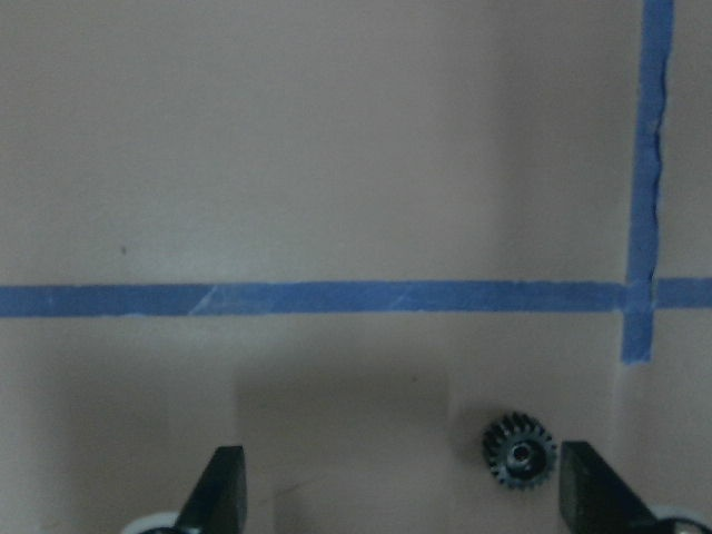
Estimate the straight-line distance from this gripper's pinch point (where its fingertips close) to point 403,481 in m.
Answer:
0.016

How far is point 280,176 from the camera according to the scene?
0.159 meters

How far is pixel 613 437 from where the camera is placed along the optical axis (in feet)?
0.559

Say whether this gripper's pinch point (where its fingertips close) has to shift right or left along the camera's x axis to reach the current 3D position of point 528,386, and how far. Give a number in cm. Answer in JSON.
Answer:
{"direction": "right", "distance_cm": 4.3}

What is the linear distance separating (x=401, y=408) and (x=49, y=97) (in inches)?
5.73

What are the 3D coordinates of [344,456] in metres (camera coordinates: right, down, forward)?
(-0.005, 0.062, 0.168)

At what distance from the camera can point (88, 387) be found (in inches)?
6.45

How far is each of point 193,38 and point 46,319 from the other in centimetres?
9.8

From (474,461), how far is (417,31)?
138mm

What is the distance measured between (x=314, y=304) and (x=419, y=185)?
50mm

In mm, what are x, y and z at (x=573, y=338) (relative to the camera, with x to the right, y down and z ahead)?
(69, 24, 167)

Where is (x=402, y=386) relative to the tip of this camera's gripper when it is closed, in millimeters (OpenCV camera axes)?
(2, -19, 6)

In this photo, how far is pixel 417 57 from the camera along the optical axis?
15.7 centimetres

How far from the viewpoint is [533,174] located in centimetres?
16.1

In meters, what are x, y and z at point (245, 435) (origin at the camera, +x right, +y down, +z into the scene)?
(-0.037, 0.055, 0.167)

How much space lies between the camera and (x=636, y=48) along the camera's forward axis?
15.8 centimetres

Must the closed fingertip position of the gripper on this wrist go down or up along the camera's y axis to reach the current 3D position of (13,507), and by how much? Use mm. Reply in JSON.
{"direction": "down", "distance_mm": 21}

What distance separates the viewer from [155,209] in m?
0.159

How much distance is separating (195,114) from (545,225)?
0.114 meters

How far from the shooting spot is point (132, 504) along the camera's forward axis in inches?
6.62

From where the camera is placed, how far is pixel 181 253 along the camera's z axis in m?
0.161

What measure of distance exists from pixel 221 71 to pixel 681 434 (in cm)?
18.9
